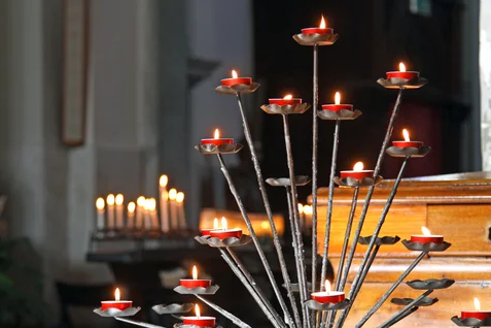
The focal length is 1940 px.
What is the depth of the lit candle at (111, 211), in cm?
1447.1
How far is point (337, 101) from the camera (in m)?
3.87
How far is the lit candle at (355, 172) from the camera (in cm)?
387.7
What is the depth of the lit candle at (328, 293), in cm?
371.0
